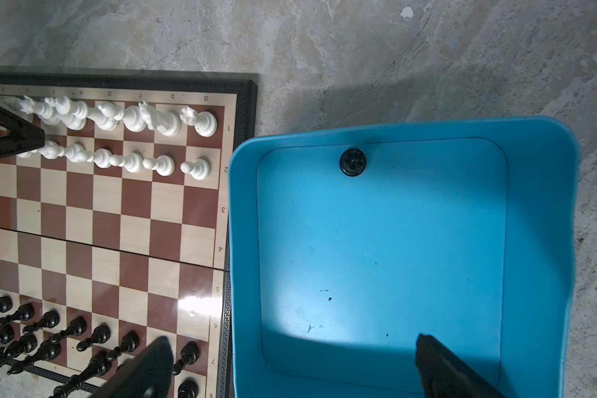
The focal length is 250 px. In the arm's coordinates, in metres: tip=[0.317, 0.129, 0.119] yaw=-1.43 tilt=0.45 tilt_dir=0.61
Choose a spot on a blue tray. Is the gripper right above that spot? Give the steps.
Blue tray: pixel (235, 221)
Going straight down, the gripper lands at: (318, 266)
Gap right in the image ≈ -0.050 m
Gap up in the image ≈ 0.038 m
Image right, in the arm's axes = (cos(yaw), sin(yaw)) = (cos(-1.43), sin(-1.43)) = (0.140, -0.990)
Image up, in the arm's axes = (-sin(yaw), cos(yaw)) = (0.990, 0.140)
Move = gap right × image right + gap up × image up = -0.050 × (0.140, -0.990) + 0.038 × (0.990, 0.140) = (0.031, 0.055) m
Goal = tip + move = (0.317, 0.129) + (0.031, 0.055) = (0.348, 0.184) m
Distance to move = √(0.031² + 0.055²) = 0.063 m
Lined up (within 0.02 m)? 0.063 ≥ 0.02, so no
